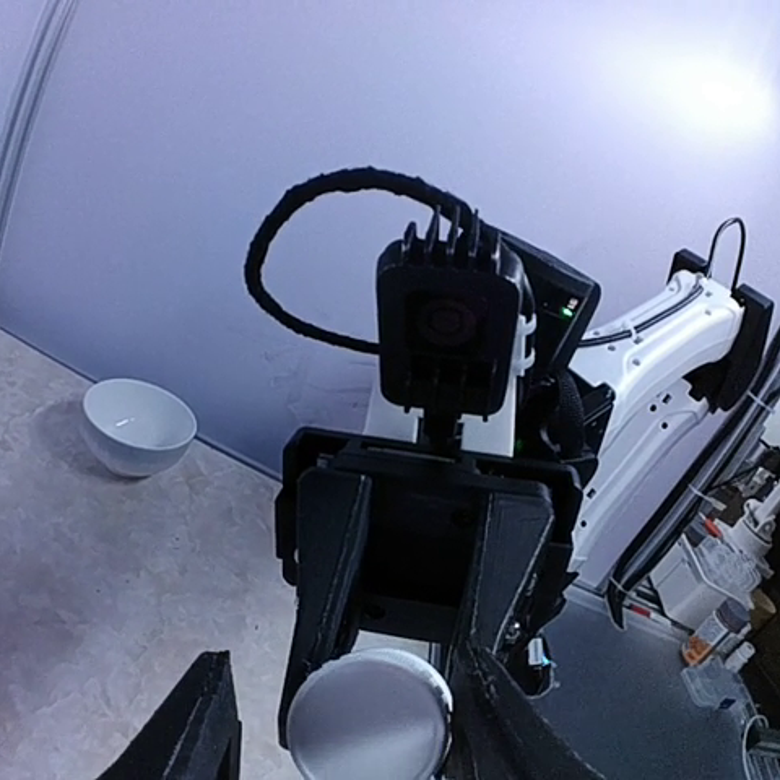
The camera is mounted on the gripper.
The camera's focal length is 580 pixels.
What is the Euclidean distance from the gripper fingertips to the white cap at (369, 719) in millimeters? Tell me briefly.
Straight-line range from the fingertips to the white cap at (369, 719): 10 mm.
